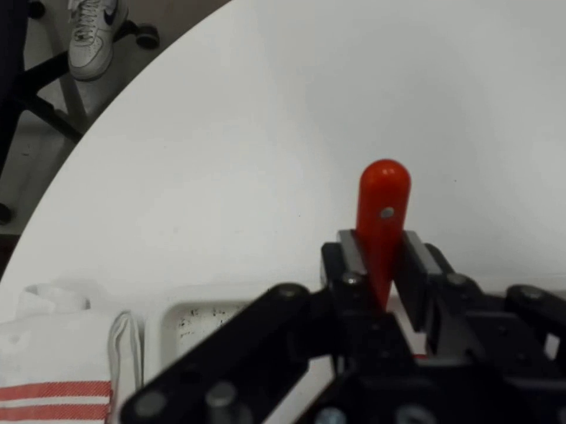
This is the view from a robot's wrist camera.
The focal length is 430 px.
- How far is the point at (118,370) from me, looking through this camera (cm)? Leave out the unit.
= 30.9
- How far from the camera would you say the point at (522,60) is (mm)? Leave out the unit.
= 332
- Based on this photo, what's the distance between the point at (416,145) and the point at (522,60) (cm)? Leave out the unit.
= 10.5
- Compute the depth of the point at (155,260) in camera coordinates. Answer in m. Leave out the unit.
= 0.363
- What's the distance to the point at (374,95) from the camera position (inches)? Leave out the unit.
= 13.8
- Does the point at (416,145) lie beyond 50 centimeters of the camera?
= Nope.
